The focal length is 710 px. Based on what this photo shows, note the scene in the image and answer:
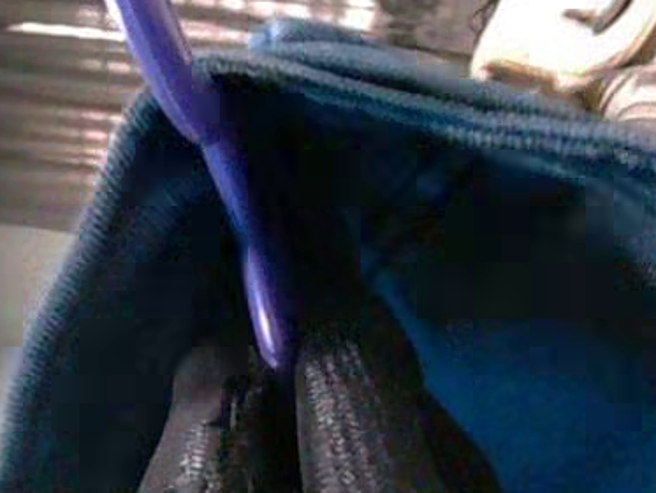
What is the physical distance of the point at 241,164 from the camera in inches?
2.95

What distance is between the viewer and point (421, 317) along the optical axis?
104 millimetres

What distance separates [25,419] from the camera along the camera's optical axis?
0.076 meters

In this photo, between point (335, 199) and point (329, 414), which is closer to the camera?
point (329, 414)

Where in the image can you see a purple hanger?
(213, 132)

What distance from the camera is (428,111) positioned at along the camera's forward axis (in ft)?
0.262

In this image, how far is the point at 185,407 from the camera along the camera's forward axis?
0.069m

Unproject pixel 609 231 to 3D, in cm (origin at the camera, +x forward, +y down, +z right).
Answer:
(9.2, -0.2, 3.4)

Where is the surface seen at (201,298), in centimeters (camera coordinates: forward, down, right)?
(8.7, 0.6, -1.6)

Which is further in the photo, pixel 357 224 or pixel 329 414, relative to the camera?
pixel 357 224

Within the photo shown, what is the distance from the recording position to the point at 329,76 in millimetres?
74

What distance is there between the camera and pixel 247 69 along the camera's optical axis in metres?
0.071

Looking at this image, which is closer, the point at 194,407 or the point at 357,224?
the point at 194,407

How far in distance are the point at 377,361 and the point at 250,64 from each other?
32 mm

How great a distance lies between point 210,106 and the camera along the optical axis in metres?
0.070

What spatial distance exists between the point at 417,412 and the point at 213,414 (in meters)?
0.019
